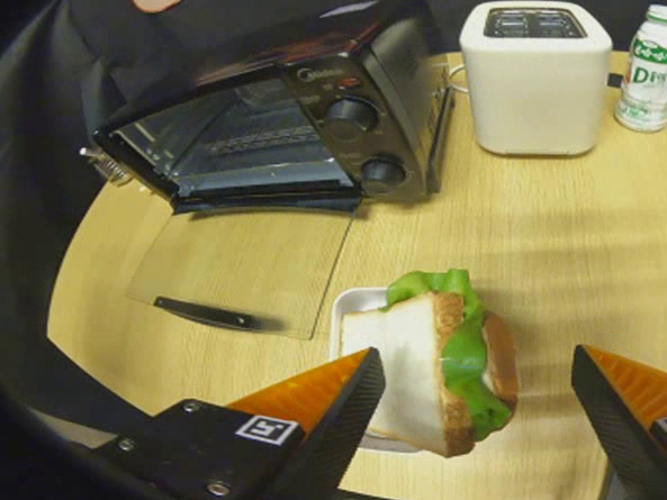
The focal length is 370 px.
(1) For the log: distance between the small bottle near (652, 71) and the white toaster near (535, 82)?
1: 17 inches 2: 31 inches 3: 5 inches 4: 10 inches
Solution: 3
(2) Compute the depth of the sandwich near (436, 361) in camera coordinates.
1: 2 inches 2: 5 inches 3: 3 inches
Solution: 2
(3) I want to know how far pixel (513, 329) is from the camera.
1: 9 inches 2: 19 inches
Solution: 1
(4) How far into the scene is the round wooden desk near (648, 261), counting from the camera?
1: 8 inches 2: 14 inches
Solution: 1
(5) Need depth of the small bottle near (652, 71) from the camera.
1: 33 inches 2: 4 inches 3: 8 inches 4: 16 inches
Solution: 3
